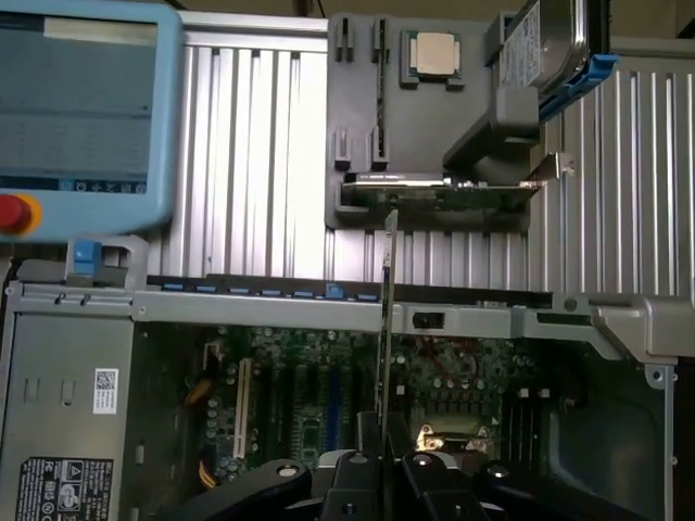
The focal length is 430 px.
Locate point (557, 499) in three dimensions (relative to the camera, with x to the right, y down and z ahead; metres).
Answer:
(0.046, 0.051, 0.092)

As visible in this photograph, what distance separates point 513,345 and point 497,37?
0.292m

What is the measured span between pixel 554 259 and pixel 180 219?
1.240 feet

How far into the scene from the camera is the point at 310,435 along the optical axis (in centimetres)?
39.4

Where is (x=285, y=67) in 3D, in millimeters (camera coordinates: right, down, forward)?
(-63, -202, 433)

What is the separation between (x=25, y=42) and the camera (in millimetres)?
387

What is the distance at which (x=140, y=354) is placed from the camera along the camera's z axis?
0.852 ft

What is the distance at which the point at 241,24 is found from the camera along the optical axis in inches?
17.01

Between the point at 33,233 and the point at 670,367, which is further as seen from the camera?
the point at 33,233

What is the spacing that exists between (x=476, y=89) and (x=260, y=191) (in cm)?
24.1

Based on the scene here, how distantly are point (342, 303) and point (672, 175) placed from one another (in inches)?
16.56

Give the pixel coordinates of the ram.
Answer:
[386,315]

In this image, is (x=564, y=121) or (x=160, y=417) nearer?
(x=160, y=417)

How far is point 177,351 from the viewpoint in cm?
32.7

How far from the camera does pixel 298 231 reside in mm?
423

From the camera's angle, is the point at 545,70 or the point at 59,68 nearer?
the point at 545,70

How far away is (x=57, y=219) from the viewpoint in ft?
1.208

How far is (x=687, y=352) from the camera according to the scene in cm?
26.1
